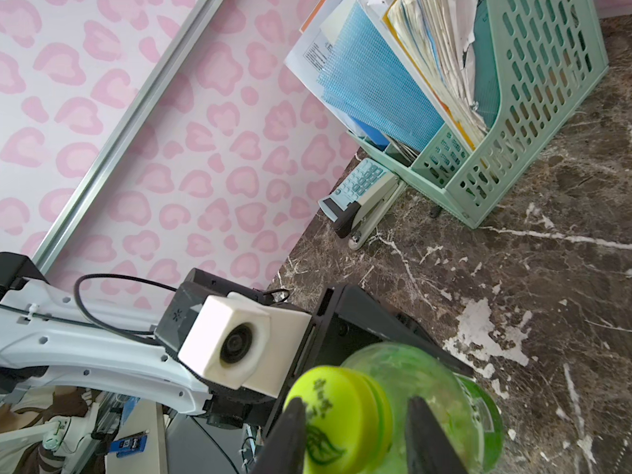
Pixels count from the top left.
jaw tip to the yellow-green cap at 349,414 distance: 0.2 cm.
